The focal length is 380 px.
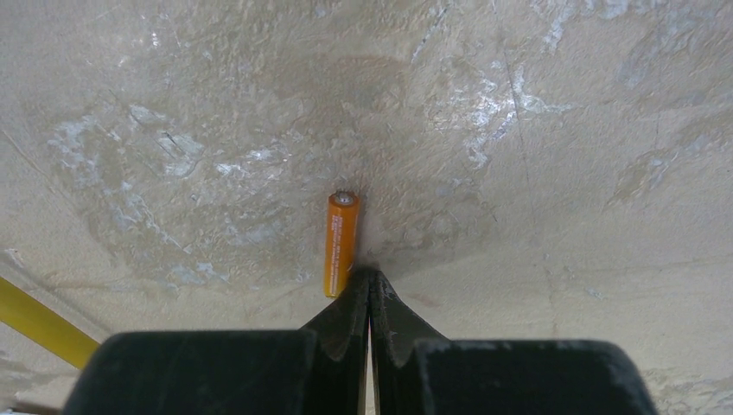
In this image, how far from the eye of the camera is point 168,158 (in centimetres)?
11.9

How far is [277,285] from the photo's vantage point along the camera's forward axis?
15.3 cm

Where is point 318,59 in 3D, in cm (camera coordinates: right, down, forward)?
(-1.5, -4.3, 10.4)

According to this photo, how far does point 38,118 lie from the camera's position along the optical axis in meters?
0.111

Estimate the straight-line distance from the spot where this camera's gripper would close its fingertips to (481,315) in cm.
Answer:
5.7

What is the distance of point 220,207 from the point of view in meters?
0.130

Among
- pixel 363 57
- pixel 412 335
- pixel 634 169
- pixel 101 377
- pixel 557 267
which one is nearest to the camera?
pixel 101 377

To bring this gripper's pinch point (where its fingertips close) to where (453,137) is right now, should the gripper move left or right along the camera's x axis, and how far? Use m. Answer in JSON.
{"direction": "right", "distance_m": 0.027}

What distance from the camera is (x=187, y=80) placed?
0.106 meters

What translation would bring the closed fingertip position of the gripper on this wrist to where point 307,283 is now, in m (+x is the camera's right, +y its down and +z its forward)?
(-0.025, 0.002, 0.004)

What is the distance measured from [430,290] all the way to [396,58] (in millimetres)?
94

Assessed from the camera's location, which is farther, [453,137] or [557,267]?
[557,267]

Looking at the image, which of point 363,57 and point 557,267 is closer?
point 363,57

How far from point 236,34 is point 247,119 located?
0.024m

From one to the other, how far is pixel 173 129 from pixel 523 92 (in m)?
0.106

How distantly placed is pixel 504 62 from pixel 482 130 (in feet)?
0.067

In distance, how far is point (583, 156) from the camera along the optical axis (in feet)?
0.407

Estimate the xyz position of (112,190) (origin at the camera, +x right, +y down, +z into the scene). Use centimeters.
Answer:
(-8.8, -0.7, 12.5)

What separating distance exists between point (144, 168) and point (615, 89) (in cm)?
14.9

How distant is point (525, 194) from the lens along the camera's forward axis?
0.132 m

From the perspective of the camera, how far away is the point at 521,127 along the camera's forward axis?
117 mm

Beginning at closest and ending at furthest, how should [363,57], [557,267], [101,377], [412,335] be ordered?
[101,377], [412,335], [363,57], [557,267]

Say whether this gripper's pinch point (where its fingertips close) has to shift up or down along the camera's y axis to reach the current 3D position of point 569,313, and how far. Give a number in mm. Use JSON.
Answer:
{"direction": "down", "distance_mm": 19}

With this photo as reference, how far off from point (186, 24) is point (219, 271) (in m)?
0.089

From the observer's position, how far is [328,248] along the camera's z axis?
5.40 inches

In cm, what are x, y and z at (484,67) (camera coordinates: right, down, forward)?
(3.2, -4.2, 10.7)

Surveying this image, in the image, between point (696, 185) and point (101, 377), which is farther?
point (696, 185)
